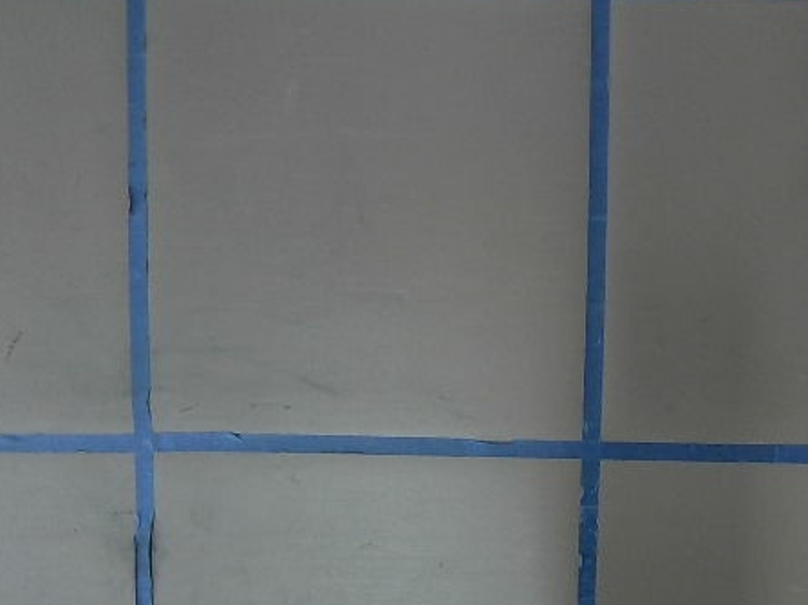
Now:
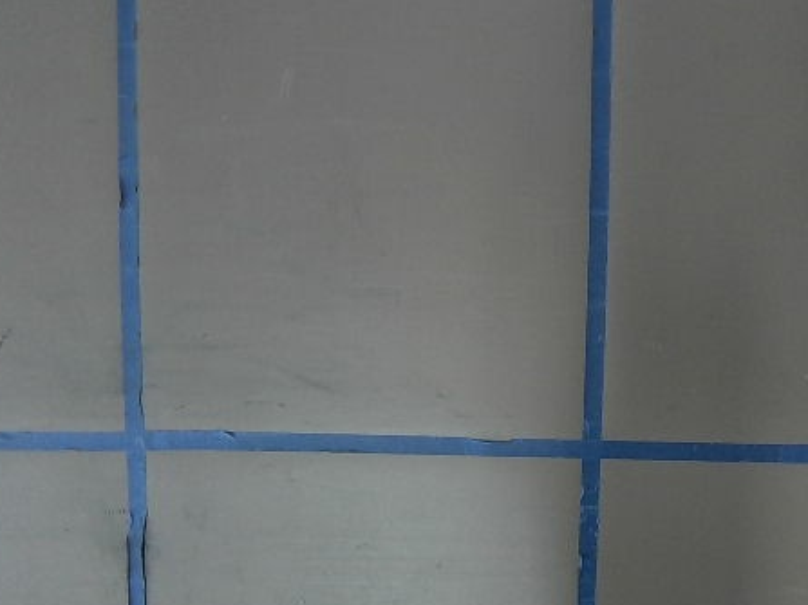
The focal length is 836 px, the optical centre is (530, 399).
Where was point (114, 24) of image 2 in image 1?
[123, 32]
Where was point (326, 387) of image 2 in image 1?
[331, 389]
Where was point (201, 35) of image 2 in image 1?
[209, 42]
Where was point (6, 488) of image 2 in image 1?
[15, 489]
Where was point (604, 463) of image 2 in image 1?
[603, 463]
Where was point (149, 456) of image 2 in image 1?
[156, 457]
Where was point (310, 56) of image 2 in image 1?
[316, 64]
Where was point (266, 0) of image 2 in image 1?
[273, 9]
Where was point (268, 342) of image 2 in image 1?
[274, 345]
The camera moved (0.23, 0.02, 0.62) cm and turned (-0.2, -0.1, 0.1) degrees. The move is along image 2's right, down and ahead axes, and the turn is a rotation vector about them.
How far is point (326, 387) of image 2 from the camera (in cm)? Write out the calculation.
Same point in image 1: (331, 389)
Lens distortion: small
Without the rotation = (331, 389) rotated by (0.2, 0.1, -0.1) degrees = (333, 386)
Disparity in x = 333 − 326 = 7 px, too small to triangulate
Depth by eye ≈ 43.2 cm
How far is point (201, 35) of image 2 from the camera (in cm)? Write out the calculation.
Same point in image 1: (209, 42)
Lens distortion: small
Without the rotation = (209, 42) rotated by (0.2, 0.1, -0.1) degrees = (210, 39)
Disparity in x = 210 − 201 = 9 px, too small to triangulate
Depth by eye ≈ 41.7 cm
